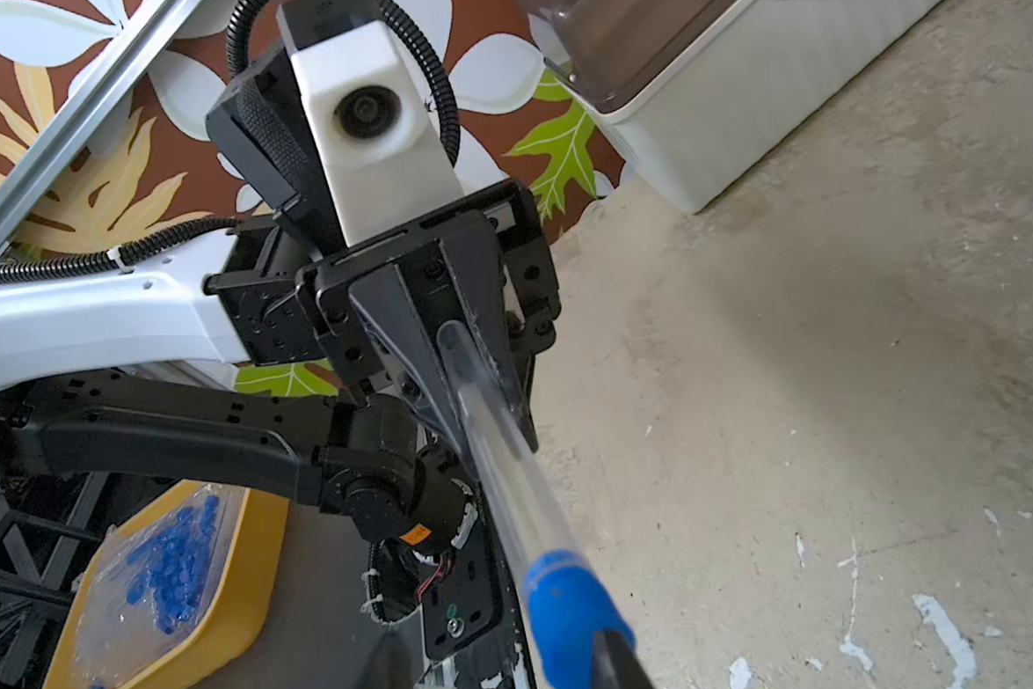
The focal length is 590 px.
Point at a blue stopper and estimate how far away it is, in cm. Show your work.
Position in the image: (567, 623)
Opposite edges: (536, 644), (610, 597)
Span in the image = sqrt((610 - 536)^2 + (644 - 597)^2) = 88 px
Physical span ≈ 1.5 cm
Depth = focal length * physical span / span in the image = 590 * 1.5 / 88 = 10.1 cm
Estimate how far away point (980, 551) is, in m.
0.28
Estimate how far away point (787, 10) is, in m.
0.44
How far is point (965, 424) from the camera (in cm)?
31.2
